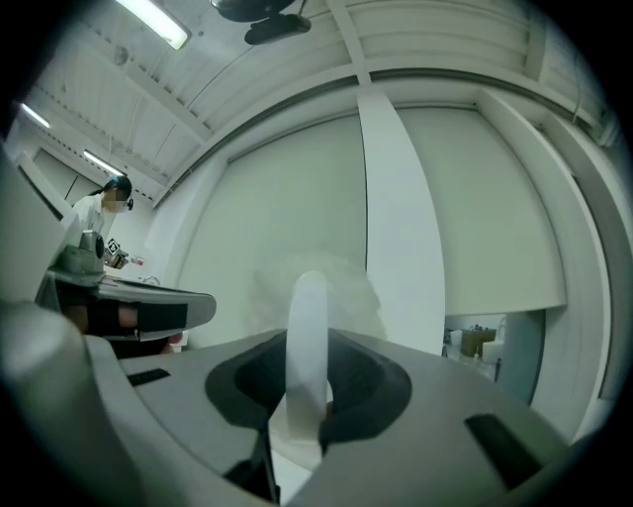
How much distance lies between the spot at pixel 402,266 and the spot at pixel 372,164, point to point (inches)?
Just about 16.8 inches.
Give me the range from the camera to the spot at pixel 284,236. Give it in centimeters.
Estimated at 76.5 centimeters.
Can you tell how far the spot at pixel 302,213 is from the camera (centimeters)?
Close to 77.3 centimeters.
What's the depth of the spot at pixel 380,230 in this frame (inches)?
It's about 16.9 inches away.
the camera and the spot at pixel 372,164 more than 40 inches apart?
no
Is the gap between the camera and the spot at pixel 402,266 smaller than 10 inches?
no
